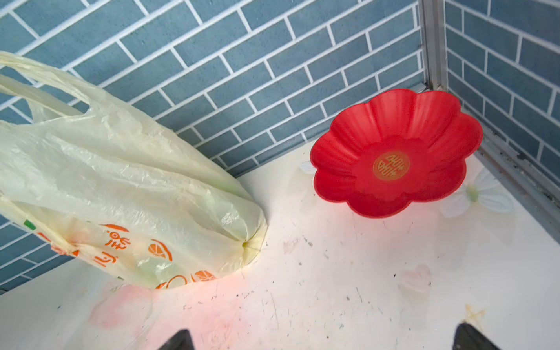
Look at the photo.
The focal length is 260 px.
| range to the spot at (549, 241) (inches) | 10.0 |
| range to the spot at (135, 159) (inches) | 15.1 |
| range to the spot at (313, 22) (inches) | 18.4 |
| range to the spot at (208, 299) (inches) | 17.4 |
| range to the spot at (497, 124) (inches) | 16.0 |
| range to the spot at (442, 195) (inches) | 11.9 |
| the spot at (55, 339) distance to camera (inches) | 22.3 |
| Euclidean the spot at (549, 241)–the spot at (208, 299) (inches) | 18.6 |
